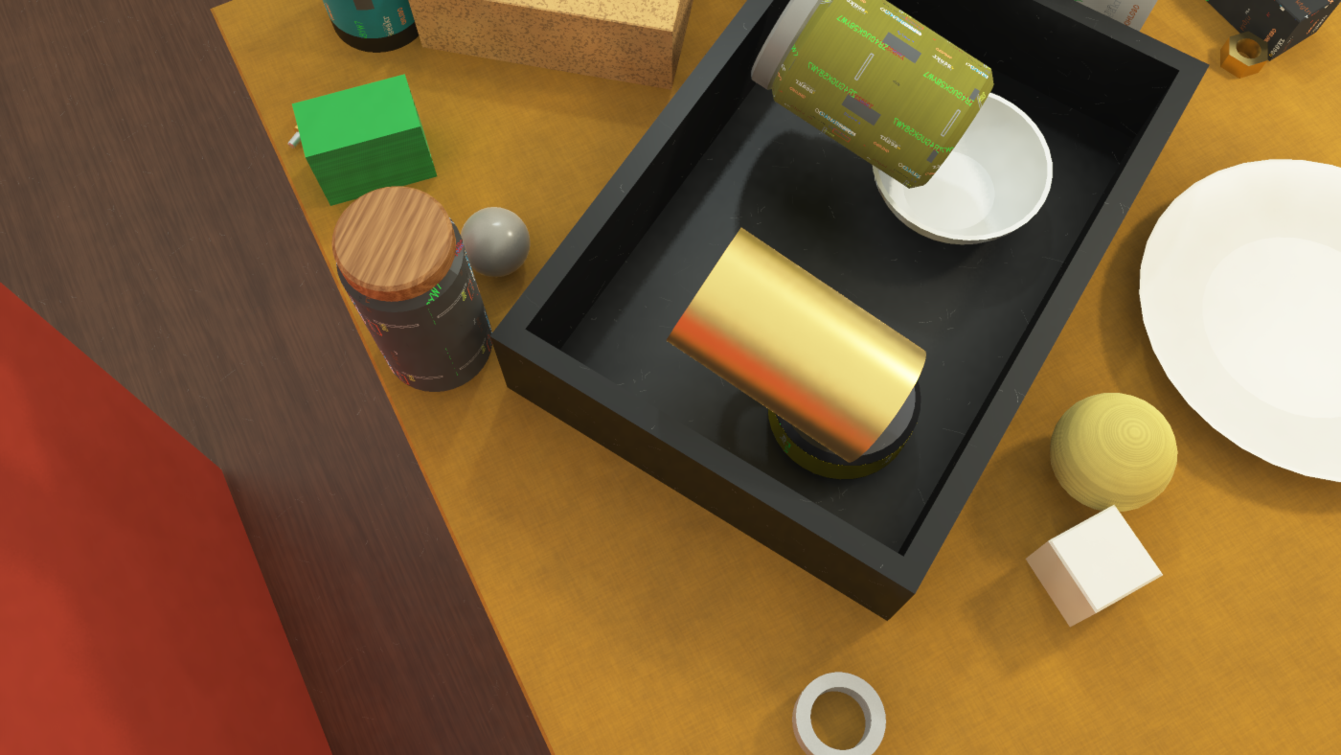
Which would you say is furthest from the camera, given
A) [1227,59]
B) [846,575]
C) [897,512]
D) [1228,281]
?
[1227,59]

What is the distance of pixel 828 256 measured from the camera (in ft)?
2.359

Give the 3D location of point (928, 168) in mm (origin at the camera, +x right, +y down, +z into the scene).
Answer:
(146, -119, 647)

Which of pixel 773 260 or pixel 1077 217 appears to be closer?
pixel 773 260

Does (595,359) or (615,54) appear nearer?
(595,359)

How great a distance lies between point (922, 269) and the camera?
0.716 metres

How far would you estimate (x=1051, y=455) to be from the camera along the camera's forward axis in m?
0.643

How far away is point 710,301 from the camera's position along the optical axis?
1.829 ft

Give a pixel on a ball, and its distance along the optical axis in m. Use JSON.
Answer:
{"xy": [495, 241], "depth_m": 0.679}

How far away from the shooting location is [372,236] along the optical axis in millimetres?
571

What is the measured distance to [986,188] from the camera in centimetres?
73.4

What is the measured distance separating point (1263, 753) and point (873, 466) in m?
0.256

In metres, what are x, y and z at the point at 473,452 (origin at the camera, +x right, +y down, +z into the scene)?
(-0.116, 0.044, 0.672)

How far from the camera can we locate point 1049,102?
0.764 metres

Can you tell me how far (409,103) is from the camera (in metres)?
0.697

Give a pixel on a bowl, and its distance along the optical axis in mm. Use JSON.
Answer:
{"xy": [979, 180], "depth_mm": 736}

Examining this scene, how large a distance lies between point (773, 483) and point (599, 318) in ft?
0.574

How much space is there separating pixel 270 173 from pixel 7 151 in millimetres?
372

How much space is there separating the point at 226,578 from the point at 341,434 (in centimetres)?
27.8
